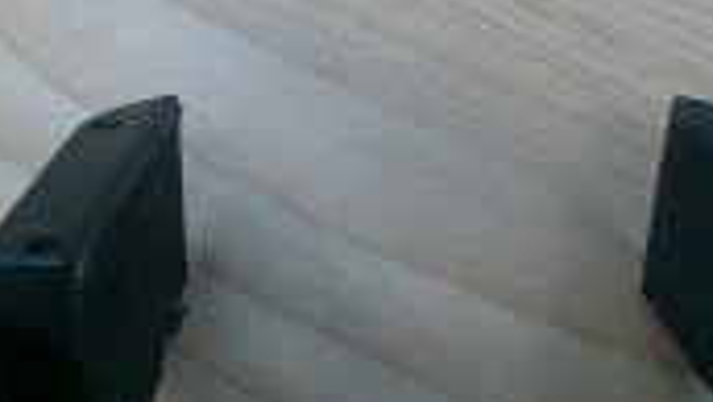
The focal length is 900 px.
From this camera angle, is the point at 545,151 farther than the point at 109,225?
Yes

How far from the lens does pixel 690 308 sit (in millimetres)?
88

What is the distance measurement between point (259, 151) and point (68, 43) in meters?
0.032

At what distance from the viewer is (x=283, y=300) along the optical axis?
10.8 cm

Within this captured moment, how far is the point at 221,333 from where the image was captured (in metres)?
0.106

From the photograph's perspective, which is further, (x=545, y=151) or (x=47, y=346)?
(x=545, y=151)

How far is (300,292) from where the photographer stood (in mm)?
109

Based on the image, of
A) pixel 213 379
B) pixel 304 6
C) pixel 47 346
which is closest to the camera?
pixel 47 346

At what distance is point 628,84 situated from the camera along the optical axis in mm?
122

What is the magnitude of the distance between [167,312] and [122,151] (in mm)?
25

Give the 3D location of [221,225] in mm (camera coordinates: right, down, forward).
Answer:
(-17, 3, 112)

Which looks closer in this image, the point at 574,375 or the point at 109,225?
the point at 109,225

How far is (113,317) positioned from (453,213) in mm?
52

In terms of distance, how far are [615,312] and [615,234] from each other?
0.010 meters

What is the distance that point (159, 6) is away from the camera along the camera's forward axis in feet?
0.414

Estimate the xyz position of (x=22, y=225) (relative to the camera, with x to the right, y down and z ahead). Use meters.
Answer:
(-0.026, 0.002, 0.069)

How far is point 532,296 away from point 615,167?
0.021 metres

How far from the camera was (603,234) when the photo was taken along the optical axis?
113 mm

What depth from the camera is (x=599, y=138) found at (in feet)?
0.388

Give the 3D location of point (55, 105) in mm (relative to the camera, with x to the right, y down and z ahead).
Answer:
(-40, -13, 119)

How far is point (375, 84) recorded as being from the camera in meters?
0.121

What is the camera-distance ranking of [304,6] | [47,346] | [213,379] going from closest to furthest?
[47,346]
[213,379]
[304,6]
